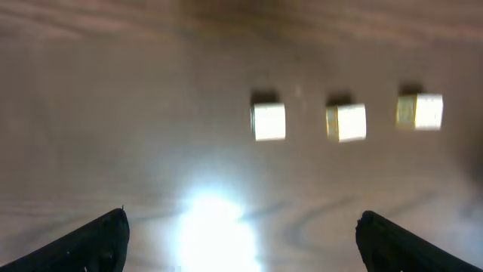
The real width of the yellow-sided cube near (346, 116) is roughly 0.039 meters.
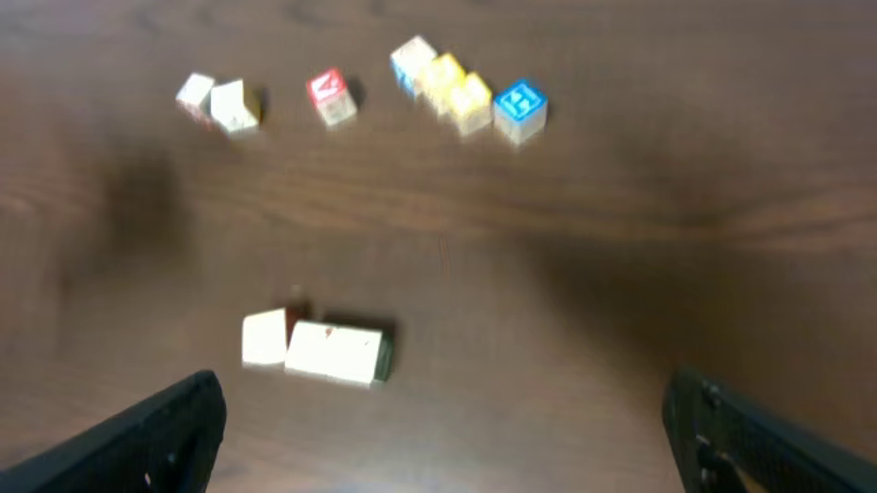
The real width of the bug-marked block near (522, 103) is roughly 0.041 meters.
